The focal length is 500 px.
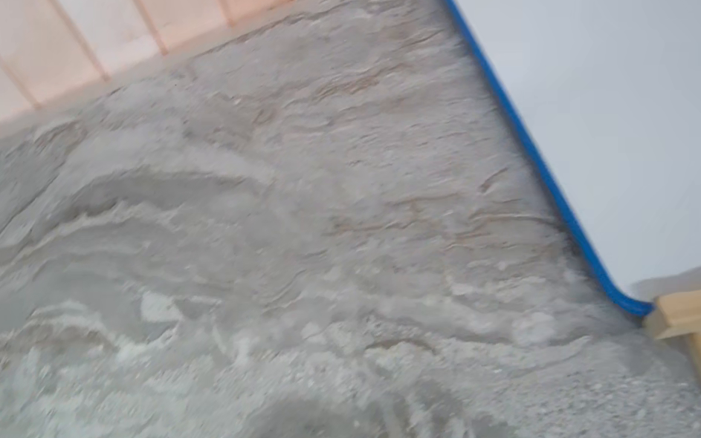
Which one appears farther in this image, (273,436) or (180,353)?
(180,353)

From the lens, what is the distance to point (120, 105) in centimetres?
42.3

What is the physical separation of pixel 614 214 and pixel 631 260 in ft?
0.086

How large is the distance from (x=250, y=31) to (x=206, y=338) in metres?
0.265

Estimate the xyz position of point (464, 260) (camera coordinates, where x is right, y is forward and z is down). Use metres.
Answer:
(0.067, 0.317, 0.024)

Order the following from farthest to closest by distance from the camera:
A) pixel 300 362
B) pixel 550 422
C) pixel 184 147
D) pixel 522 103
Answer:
pixel 184 147, pixel 522 103, pixel 300 362, pixel 550 422

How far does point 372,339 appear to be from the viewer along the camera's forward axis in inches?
11.86

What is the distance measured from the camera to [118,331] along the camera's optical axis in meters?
0.321

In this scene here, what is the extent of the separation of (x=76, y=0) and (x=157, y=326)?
0.908 ft

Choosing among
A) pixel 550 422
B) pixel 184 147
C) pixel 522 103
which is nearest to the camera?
pixel 550 422

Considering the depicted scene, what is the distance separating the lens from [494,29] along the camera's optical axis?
1.240 feet

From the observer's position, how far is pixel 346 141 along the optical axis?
36.9 cm

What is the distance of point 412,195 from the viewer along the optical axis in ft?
1.120

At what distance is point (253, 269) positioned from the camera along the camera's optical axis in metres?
0.331

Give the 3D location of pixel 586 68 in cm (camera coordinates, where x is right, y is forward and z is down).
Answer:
(15.1, 35.1, -9.2)

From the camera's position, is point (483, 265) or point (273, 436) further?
point (483, 265)

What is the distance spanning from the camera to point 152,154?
1.279 ft

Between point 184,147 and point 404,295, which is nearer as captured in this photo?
point 404,295

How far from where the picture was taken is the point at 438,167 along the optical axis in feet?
1.145

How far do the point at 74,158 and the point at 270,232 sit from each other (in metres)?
0.199

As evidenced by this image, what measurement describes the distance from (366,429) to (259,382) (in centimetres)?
6.7

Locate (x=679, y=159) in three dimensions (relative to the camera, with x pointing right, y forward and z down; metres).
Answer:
(0.183, 0.314, -0.031)

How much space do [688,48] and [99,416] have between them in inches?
16.95
